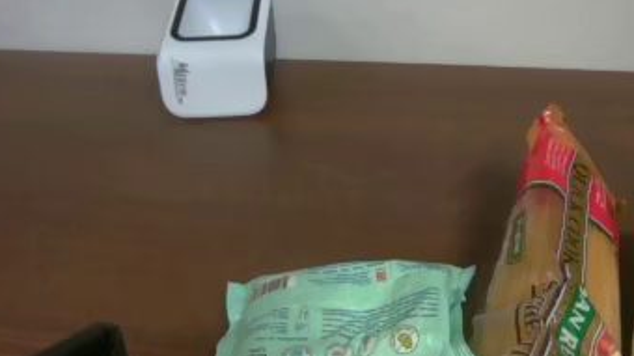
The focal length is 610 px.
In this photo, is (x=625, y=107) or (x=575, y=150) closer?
(x=575, y=150)

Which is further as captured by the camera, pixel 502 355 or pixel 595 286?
pixel 595 286

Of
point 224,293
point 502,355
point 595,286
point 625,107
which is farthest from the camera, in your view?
point 625,107

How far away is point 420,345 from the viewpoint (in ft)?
0.862

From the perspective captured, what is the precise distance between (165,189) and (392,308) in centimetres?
23.4

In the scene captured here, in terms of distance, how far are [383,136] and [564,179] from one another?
0.204m

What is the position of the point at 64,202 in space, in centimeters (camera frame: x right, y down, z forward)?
(-17.4, 1.6, 46.2)

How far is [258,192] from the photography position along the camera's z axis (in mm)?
447

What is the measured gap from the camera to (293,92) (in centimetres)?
58.1

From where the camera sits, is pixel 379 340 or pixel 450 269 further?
pixel 450 269

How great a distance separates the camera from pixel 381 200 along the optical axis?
1.393 ft

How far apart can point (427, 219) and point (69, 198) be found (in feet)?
0.837

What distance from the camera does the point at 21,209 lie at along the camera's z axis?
46.1 centimetres

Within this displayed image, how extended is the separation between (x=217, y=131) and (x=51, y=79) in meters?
0.232

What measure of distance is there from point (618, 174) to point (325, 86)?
0.285m

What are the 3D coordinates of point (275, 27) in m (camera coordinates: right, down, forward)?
(-0.042, -0.158, 0.639)

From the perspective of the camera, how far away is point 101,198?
1.514 ft

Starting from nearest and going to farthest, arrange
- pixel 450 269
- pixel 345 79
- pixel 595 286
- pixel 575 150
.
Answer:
pixel 595 286 < pixel 450 269 < pixel 575 150 < pixel 345 79

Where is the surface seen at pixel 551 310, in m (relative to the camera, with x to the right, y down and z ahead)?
(0.099, 0.057, 0.248)

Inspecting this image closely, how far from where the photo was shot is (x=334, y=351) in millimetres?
277

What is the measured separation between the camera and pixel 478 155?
1.503 ft

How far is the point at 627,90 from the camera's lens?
525 mm

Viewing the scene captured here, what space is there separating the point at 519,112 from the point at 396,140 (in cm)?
11.7
